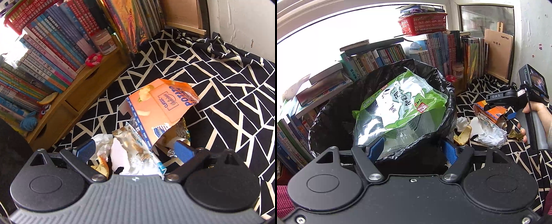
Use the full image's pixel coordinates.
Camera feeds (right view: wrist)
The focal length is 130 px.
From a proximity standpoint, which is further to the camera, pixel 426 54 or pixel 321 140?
pixel 426 54

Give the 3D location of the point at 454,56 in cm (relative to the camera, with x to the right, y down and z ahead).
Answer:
(20.5, -26.0, 57.1)

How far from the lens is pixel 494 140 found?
1.133 ft

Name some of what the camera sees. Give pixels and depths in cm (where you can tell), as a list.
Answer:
- red basket (423, 24): 43.8 cm
- gold foil scrap (515, 134): 33.6 cm
- black-lined bin (333, 112): 26.1 cm
- yellow peel (463, 136): 39.6 cm
- white wall (531, 43)

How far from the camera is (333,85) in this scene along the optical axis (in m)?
0.314

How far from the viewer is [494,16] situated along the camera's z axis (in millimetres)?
471

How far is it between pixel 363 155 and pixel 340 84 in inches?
12.46

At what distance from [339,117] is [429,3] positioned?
2.313 ft

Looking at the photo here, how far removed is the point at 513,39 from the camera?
43.7 cm

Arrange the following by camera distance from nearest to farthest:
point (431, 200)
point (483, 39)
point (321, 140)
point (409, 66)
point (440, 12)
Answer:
1. point (431, 200)
2. point (321, 140)
3. point (409, 66)
4. point (440, 12)
5. point (483, 39)

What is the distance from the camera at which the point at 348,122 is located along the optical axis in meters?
0.292

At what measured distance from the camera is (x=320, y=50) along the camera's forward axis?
15.70 inches

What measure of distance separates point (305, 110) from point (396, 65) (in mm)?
281

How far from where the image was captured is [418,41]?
43.8cm

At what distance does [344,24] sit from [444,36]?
1.458ft

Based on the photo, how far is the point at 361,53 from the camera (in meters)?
0.354

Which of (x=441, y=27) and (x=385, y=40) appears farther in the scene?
(x=441, y=27)

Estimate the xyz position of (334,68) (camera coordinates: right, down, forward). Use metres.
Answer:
(-0.205, -0.107, 0.284)
